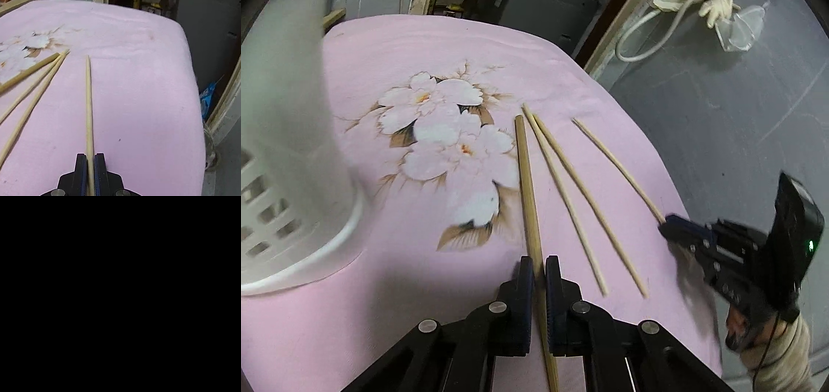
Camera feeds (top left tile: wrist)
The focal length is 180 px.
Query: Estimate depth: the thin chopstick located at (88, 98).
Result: That's 172 mm.
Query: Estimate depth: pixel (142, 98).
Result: That's 180 mm.
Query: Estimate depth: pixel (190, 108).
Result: That's 176 mm.
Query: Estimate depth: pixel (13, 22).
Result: That's 349 mm.
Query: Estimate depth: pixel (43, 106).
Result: That's 164 mm.
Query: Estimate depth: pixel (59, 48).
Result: That's 257 mm.
